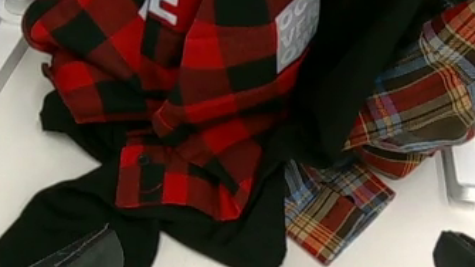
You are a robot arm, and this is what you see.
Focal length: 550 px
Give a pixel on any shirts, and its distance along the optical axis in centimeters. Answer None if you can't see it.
x=214, y=13, 35.9 cm
